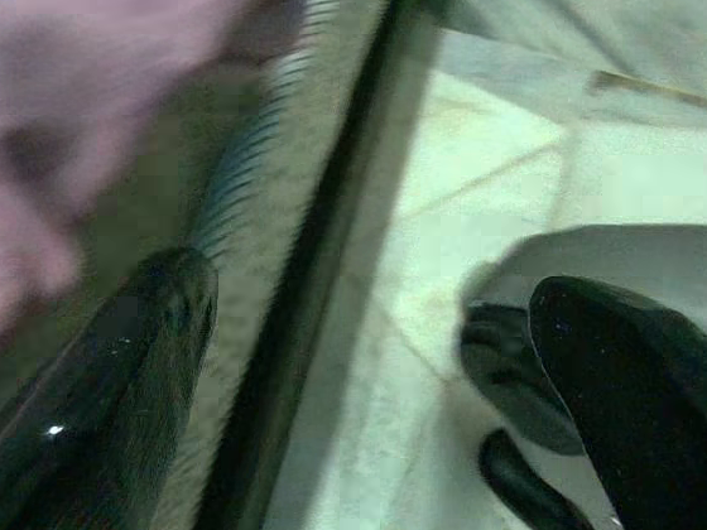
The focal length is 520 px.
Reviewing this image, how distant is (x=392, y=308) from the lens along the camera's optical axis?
0.588 metres

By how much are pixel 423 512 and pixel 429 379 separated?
132 mm

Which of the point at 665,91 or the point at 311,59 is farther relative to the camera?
the point at 665,91

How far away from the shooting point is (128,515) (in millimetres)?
66

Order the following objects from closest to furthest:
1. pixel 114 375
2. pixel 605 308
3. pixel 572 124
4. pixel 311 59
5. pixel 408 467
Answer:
pixel 114 375
pixel 605 308
pixel 311 59
pixel 408 467
pixel 572 124

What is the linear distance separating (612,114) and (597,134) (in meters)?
0.046

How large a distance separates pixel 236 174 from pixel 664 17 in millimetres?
900

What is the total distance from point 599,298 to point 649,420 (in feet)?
0.067

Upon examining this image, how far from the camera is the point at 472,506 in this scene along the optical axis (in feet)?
1.708

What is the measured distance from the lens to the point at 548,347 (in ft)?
0.327

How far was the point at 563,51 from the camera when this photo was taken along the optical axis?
0.750m

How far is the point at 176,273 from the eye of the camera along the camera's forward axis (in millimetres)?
83

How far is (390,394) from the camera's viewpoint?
1.819 feet

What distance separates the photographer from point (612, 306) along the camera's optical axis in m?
0.080

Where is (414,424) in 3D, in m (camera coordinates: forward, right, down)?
(0.544, 0.064, 0.168)

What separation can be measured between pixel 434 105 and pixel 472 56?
4.45 inches

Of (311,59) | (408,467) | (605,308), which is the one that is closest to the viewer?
(605,308)

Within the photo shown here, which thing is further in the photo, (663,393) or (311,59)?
(311,59)

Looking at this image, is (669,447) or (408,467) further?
(408,467)

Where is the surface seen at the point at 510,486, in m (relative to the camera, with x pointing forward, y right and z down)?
(0.481, 0.145, 0.205)

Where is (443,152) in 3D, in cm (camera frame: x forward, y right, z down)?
(65.9, 11.5, -14.6)

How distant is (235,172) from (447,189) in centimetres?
49.5

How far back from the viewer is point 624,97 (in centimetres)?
70.5
